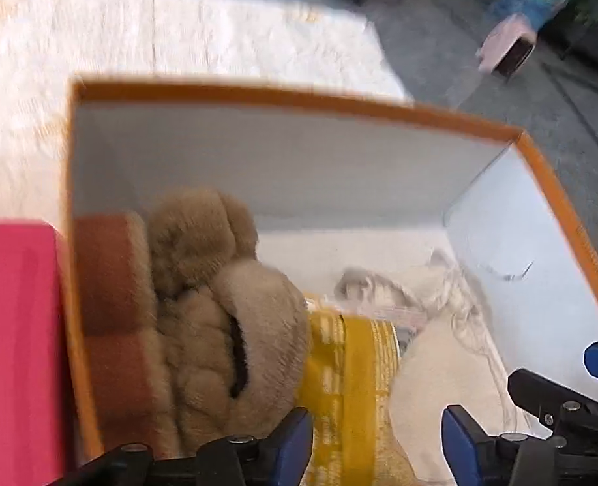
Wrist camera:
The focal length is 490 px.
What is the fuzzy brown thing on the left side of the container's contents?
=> A soft, plush-looking item
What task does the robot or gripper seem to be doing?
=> It seems to be picking up or placing soft items in a box.
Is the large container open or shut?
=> Open
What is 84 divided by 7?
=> 12
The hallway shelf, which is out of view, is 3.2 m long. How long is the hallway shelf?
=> The hallway shelf is 3.2 m long.
Which sits further from the lens, the point at (44, 351) or the point at (409, 60)? Reply in plain English.
=> The more distant is the point at (409, 60).
